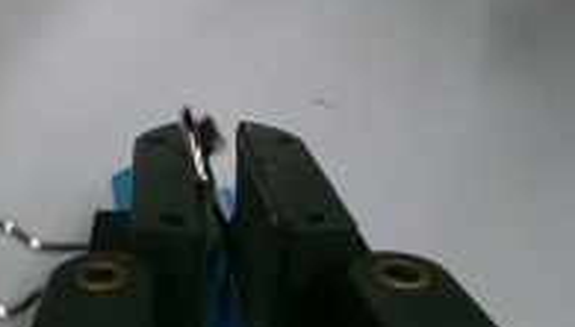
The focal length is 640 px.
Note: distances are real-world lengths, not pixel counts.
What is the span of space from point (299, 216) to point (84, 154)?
75 millimetres

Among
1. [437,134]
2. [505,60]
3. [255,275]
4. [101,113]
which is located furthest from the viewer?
[505,60]

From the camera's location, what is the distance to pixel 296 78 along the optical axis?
175 mm

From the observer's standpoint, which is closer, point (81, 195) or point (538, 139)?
point (81, 195)

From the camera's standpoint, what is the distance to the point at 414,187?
0.540 feet

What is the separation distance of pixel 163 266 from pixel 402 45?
137 mm

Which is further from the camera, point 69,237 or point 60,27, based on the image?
point 60,27

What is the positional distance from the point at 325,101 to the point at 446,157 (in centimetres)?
3.4

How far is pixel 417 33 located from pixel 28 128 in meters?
0.12

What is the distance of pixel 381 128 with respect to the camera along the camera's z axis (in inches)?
6.83

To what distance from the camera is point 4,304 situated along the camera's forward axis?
115 mm

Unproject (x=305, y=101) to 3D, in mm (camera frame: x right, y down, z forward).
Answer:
(4, -16, 171)

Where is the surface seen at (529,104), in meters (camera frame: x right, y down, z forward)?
(0.067, -0.016, 0.196)

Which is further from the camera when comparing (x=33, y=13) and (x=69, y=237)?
(x=33, y=13)

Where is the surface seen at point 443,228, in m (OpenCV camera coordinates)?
(0.036, 0.015, 0.160)

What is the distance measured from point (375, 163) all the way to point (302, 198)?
3.15 inches

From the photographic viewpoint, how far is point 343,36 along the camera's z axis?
7.53 inches

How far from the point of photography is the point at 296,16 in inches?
7.51

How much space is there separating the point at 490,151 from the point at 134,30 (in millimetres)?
99

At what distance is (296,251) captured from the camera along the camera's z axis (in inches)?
3.18

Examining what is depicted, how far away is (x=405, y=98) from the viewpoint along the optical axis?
183mm

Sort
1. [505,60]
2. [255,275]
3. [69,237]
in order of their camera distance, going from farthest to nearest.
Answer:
1. [505,60]
2. [69,237]
3. [255,275]

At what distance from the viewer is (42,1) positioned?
6.50 inches
